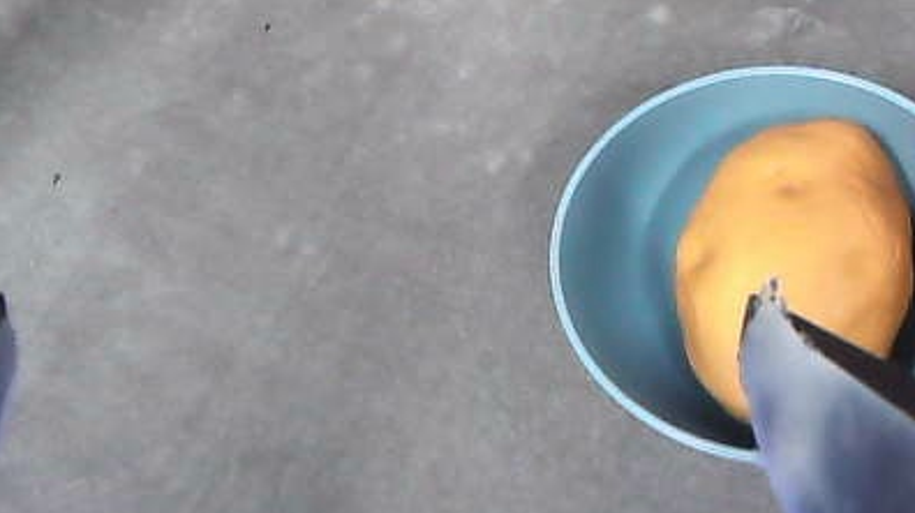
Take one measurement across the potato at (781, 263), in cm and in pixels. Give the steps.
Real size: about 7.2 cm
Endpoints: (677, 311), (908, 205)
Size in pixels = sqrt((908 - 677)^2 + (311 - 205)^2) = 254 px
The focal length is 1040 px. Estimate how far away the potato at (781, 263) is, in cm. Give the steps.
Distance = focal length * real size / size in pixels = 1040 * 7.2 / 254 = 29.5 cm
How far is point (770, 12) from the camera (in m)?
0.396
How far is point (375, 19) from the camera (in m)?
0.470
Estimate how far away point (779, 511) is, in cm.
31.0
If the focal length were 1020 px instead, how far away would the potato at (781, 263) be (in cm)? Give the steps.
Distance = focal length * real size / size in pixels = 1020 * 7.2 / 254 = 28.9 cm
